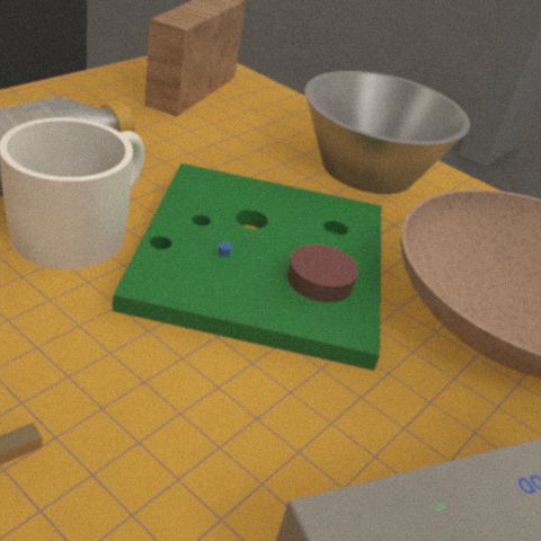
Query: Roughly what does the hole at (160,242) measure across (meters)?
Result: 0.014 m
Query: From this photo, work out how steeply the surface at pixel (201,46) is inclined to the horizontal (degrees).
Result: 90°
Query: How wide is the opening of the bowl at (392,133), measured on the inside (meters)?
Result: 0.121 m
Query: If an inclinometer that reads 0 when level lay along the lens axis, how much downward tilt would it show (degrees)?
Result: 37°
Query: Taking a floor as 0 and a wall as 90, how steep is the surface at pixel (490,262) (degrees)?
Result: 35°
